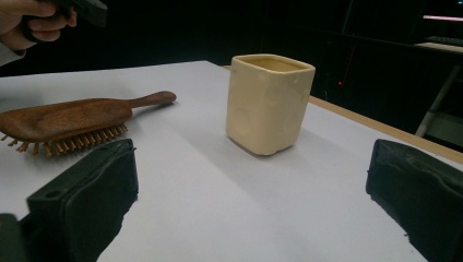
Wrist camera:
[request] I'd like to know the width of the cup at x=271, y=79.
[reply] Roughly 9.6 centimeters.
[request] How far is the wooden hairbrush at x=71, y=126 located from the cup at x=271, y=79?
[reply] Roughly 22.2 centimeters.
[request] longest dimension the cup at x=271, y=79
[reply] Roughly 13.5 centimeters.
